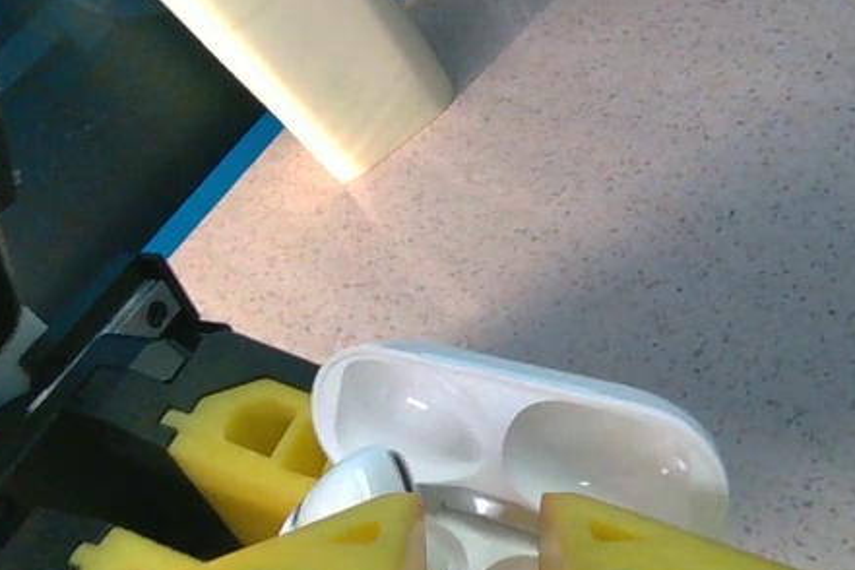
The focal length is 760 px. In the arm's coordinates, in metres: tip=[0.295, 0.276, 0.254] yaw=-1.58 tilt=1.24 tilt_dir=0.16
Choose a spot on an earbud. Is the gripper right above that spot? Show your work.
Earbud: at (355, 479)
Spot straight below the gripper: (516, 559)
Error right in the picture ≈ -0.016 m
Error up in the picture ≈ 0.008 m
Picture right, in the arm's axes = (cos(yaw), sin(yaw)) = (cos(-1.58), sin(-1.58)) = (-0.009, -1.000)
Picture up, in the arm's axes = (-sin(yaw), cos(yaw)) = (1.000, -0.009)
Move = error right · picture right + error up · picture up = -0.016 · (-0.009, -1.000) + 0.008 · (1.000, -0.009) = (0.008, 0.016) m
New position = tip + move = (0.295, 0.276) + (0.008, 0.016) = (0.303, 0.292) m
Distance to move = √(0.008² + 0.016²) = 0.018 m
Lined up (within 0.02 m)? 0.018 < 0.02, so yes
